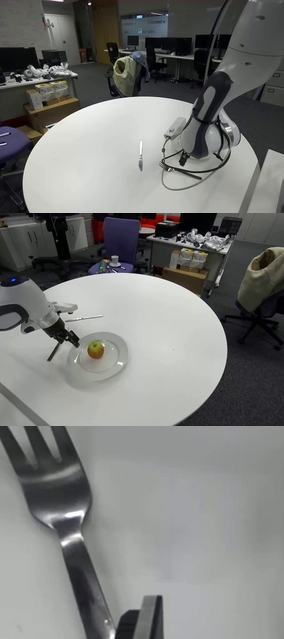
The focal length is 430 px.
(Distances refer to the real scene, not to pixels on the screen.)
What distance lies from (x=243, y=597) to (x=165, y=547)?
0.041 m

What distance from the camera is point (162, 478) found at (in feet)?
0.580

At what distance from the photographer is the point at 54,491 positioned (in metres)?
0.174

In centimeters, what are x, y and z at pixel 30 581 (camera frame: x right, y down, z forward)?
(-4.5, 2.0, 17.9)

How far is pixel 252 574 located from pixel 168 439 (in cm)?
6.7

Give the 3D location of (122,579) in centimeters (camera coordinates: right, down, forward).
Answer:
(-0.8, 2.0, 18.0)

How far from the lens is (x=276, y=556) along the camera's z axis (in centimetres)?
18.0

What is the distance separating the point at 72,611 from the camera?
18.1 cm

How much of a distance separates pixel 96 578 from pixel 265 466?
0.085 metres

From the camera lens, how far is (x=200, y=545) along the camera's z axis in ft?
0.588

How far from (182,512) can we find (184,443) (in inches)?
1.12

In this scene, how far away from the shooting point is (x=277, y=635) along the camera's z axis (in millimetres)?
183

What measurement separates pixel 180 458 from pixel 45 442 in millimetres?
53

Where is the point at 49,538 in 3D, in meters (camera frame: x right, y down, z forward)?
(-0.037, 0.003, 0.178)

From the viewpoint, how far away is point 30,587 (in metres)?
0.180

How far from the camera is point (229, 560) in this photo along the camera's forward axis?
0.180m

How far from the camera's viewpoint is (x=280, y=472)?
0.177m
